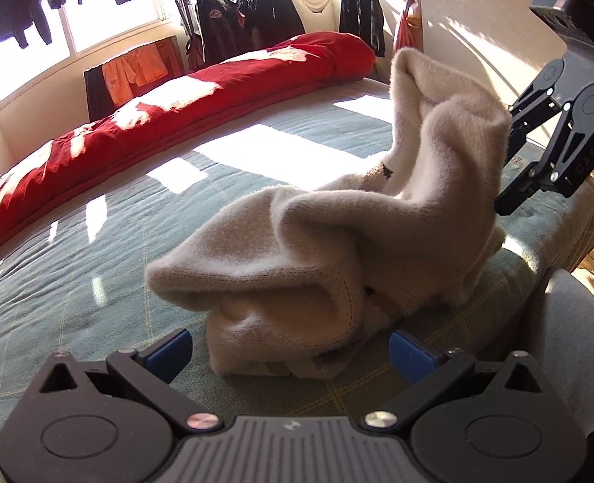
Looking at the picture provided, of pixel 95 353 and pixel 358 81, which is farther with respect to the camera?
pixel 358 81

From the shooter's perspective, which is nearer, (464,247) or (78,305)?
(464,247)

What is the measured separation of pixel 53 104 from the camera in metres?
1.596

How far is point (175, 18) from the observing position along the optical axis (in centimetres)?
178.7

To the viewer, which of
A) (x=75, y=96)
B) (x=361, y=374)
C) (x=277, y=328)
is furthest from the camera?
(x=75, y=96)

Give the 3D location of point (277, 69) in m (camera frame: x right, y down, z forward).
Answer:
(-0.061, -0.564, 0.882)

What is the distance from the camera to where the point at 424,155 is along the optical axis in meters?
0.239

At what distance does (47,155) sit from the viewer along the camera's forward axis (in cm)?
76.3

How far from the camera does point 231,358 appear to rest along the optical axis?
241 millimetres

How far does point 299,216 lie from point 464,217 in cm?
13.4

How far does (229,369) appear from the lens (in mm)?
253

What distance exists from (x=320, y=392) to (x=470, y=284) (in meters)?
0.184

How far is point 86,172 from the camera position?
717mm

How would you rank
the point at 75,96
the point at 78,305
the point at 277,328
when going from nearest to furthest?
1. the point at 277,328
2. the point at 78,305
3. the point at 75,96

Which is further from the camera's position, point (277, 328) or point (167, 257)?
point (167, 257)

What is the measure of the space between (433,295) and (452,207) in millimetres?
89

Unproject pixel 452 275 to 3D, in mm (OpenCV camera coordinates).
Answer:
(140, 29, 248)

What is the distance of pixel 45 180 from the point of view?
0.663 m

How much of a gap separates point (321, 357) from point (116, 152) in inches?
32.22

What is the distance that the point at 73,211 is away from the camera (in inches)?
25.00

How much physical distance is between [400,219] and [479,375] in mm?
163

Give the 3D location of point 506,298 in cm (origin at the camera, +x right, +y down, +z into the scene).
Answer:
(25.8, 6.5, 30.3)

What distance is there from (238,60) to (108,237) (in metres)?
0.937
